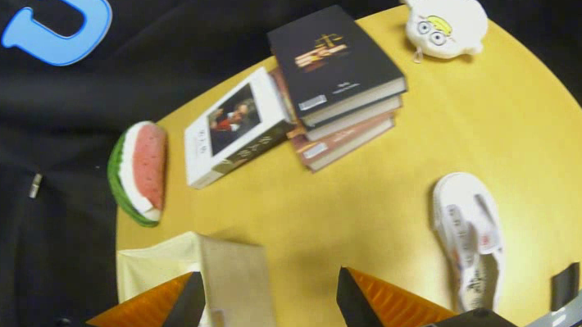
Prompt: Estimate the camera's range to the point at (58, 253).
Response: About 662 mm.

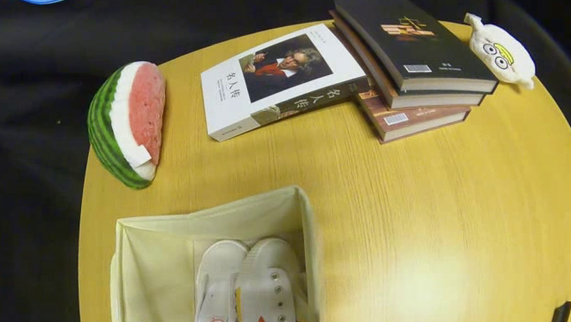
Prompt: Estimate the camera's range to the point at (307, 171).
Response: About 404 mm.

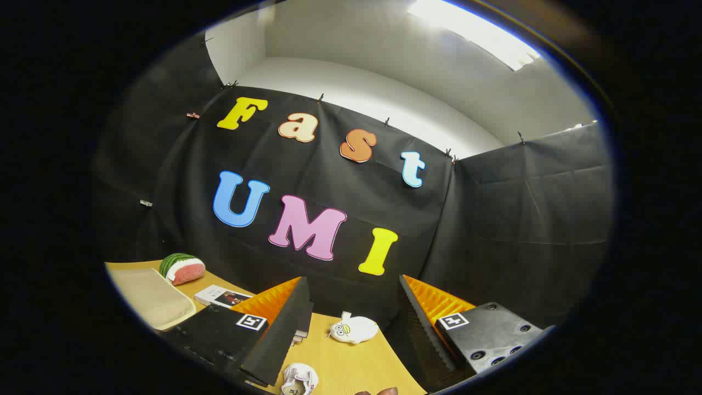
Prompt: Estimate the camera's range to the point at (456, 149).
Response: About 1247 mm.

